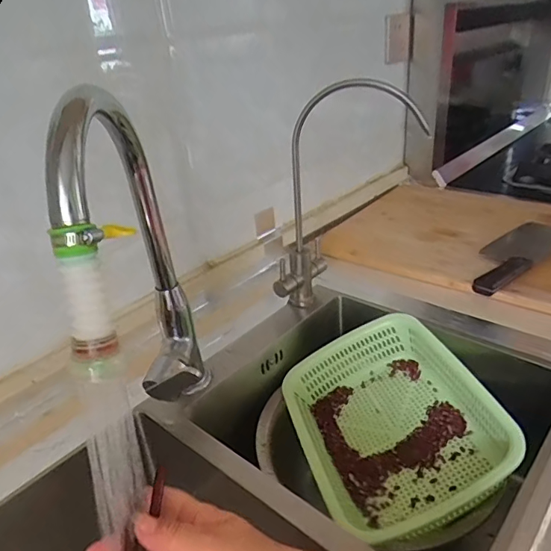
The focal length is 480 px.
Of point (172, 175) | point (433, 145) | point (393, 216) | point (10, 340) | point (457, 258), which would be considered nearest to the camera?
point (10, 340)

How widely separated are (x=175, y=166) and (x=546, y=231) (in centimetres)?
67.0

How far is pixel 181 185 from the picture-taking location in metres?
0.71

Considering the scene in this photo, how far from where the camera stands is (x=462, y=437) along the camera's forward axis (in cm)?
57.6

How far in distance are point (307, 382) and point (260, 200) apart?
1.082ft

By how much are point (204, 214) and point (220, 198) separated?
0.04 meters

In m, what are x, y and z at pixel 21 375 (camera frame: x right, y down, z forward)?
(-0.307, 0.121, 0.578)

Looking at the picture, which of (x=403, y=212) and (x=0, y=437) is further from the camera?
(x=403, y=212)

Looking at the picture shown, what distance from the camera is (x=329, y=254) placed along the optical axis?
87.8 cm

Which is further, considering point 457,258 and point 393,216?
point 393,216

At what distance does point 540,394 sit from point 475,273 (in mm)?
205

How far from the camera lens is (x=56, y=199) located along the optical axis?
12.14 inches

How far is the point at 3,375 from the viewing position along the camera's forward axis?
0.57 metres

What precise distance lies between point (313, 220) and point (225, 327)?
0.32 m

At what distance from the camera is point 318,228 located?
97.2 cm

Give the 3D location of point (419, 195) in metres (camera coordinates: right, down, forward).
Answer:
(0.334, -0.184, 1.107)

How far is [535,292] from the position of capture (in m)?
0.70

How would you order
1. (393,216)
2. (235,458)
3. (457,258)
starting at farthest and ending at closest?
(393,216)
(457,258)
(235,458)

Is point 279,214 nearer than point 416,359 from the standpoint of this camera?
No

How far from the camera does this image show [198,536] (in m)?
0.33

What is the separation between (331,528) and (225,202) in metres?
0.52

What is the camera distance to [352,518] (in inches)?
20.60

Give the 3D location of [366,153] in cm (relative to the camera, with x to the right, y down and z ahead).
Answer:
(22.4, -30.2, 118.3)
